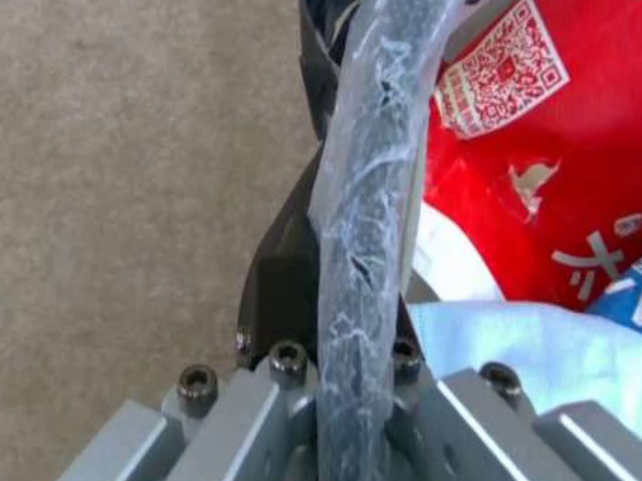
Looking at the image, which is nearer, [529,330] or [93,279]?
[529,330]

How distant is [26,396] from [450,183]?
358 millimetres

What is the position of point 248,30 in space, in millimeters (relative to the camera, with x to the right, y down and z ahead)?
(-84, -180, 516)

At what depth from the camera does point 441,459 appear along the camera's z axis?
90mm

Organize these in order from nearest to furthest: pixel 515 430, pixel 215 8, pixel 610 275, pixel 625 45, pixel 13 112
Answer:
pixel 515 430 → pixel 625 45 → pixel 610 275 → pixel 13 112 → pixel 215 8

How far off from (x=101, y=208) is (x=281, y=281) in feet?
1.162

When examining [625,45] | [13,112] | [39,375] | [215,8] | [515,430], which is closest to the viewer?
[515,430]

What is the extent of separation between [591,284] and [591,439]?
0.380ft

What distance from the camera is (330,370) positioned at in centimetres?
9.5

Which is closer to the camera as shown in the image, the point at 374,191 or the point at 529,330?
the point at 374,191

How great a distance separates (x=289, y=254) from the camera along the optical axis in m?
0.130

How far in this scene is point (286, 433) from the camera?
94mm

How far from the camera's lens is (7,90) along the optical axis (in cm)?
42.7

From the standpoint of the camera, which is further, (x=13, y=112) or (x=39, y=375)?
(x=13, y=112)

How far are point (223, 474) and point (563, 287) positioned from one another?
0.521ft

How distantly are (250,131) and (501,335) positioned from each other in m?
0.364

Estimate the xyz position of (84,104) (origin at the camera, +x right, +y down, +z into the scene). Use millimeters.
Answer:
(-241, -105, 442)

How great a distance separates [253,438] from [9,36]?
0.517m

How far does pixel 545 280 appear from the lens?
0.186 meters

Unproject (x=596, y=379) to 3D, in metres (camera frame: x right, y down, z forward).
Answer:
(0.086, 0.033, 0.151)

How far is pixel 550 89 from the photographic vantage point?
0.162 meters

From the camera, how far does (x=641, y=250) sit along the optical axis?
6.77 inches

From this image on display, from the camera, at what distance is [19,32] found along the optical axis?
1.469ft
